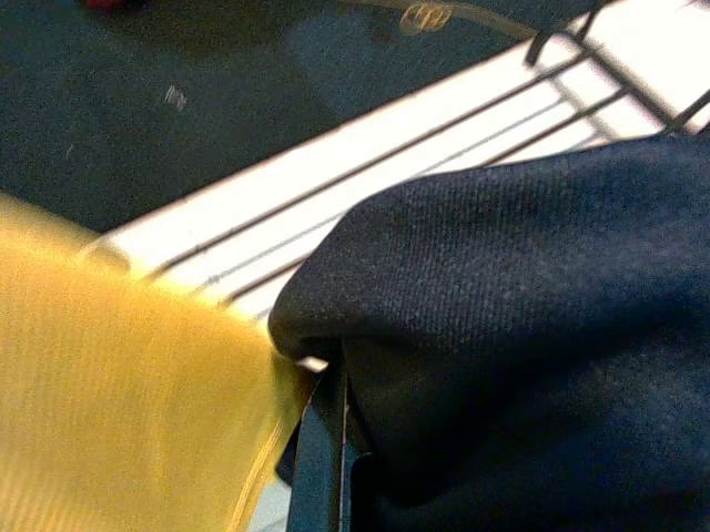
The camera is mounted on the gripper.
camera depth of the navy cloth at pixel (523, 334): 6 centimeters.
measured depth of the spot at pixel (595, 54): 83 centimeters.
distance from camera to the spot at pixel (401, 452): 7 centimeters.
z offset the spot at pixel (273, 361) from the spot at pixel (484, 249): 3 centimeters.
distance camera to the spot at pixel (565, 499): 6 centimeters.
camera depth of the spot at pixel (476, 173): 6 centimeters.
